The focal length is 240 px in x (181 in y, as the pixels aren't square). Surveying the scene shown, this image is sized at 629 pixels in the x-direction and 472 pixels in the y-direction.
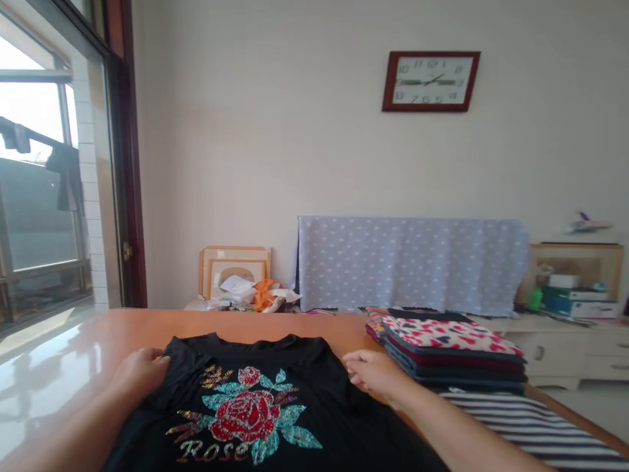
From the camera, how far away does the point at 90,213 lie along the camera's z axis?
116.5 centimetres

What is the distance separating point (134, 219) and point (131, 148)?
19.90 inches

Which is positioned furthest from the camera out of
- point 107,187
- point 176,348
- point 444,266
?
point 444,266

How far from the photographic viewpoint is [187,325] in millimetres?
691

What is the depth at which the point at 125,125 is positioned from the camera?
1.143m

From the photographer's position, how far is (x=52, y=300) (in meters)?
1.186

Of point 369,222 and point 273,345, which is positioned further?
point 369,222

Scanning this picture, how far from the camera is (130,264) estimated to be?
3.986ft

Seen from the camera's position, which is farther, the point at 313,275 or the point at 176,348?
the point at 313,275

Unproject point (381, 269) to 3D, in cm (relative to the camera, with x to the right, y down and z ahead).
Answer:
(38.7, 28.2, 157.2)

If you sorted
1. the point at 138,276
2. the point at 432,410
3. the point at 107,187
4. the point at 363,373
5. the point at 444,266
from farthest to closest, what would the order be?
the point at 444,266 → the point at 138,276 → the point at 107,187 → the point at 363,373 → the point at 432,410

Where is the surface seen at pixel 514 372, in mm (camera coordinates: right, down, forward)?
(365, 346, 522)

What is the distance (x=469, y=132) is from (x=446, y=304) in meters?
1.524

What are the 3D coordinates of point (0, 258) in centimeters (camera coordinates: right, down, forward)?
(-310.3, 28.3, 174.8)

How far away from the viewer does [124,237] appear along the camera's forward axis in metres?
1.155

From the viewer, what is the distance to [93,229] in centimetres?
117.1

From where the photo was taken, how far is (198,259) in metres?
1.541

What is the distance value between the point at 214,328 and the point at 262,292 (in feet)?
2.165

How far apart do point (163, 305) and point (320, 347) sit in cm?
133.1

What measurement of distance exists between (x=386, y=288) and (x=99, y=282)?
1.810 m

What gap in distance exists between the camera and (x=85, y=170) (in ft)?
3.785

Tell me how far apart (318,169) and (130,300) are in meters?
1.705

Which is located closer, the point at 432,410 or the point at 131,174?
the point at 432,410
